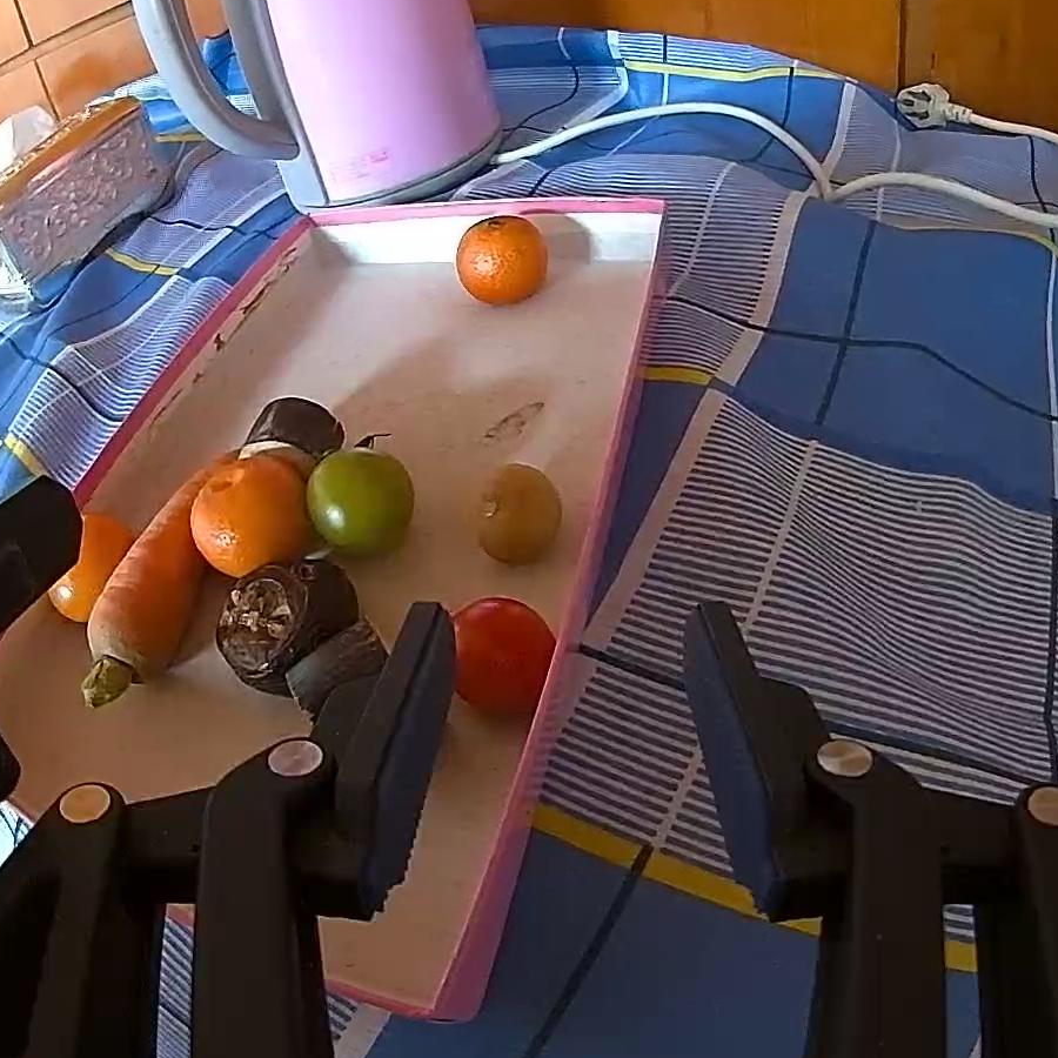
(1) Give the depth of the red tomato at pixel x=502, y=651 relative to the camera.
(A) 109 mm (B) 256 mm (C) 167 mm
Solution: (C) 167 mm
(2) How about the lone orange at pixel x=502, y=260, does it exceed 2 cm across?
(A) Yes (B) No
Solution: (A) Yes
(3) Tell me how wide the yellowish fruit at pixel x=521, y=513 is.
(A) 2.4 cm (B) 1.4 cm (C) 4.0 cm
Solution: (A) 2.4 cm
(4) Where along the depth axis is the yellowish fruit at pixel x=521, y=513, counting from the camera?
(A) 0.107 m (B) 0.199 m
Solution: (B) 0.199 m
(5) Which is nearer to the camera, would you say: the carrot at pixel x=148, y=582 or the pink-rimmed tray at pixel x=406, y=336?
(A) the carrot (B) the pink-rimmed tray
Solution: (A) the carrot
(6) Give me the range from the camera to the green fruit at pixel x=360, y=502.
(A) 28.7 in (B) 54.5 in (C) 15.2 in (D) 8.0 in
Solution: (D) 8.0 in
